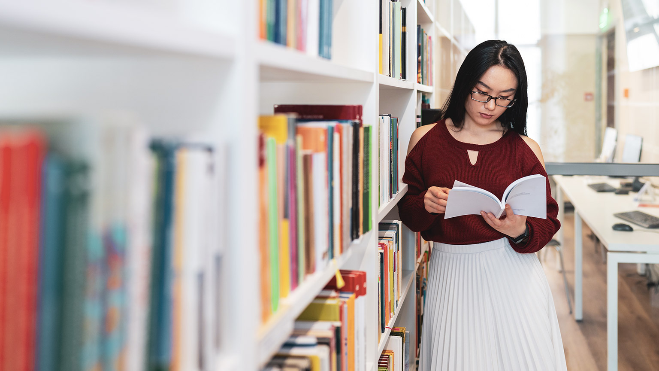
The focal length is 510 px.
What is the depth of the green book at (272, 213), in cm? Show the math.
Endpoints: (270, 136), (275, 310)
Real size ~ 24.2 cm
Size in pixels = sqrt((275 - 270)**2 + (310 - 136)**2) = 174 px
Distance from the camera = focal length * real size / size in pixels = 510 * 24.2 / 174 = 70.9 cm
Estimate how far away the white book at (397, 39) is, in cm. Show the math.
Endpoints: (396, 0), (397, 78)
Real size ~ 26.8 cm
Size in pixels = sqrt((397 - 396)**2 + (78 - 0)**2) = 78 px
Distance from the camera = focal length * real size / size in pixels = 510 * 26.8 / 78 = 175.2 cm
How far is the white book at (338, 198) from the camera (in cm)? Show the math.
Endpoints: (337, 123), (337, 256)
Real size ~ 24.9 cm
Size in pixels = 256 - 123 = 133 px
Distance from the camera = focal length * real size / size in pixels = 510 * 24.9 / 133 = 95.5 cm
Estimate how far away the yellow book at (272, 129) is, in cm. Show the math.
Endpoints: (277, 114), (277, 144)
Real size ~ 4.3 cm
Size in pixels = 144 - 114 = 30 px
Distance from the camera = focal length * real size / size in pixels = 510 * 4.3 / 30 = 73.1 cm
